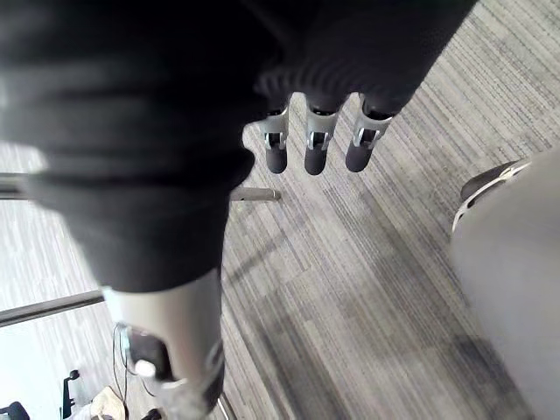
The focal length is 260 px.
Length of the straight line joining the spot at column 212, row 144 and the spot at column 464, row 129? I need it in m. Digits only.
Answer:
0.611
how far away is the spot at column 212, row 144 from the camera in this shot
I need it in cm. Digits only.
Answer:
6.0
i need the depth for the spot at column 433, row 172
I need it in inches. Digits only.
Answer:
21.4
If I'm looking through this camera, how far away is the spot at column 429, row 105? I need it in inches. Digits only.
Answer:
21.3
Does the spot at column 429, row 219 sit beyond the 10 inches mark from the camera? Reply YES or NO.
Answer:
YES.
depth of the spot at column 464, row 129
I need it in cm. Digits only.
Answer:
51.1
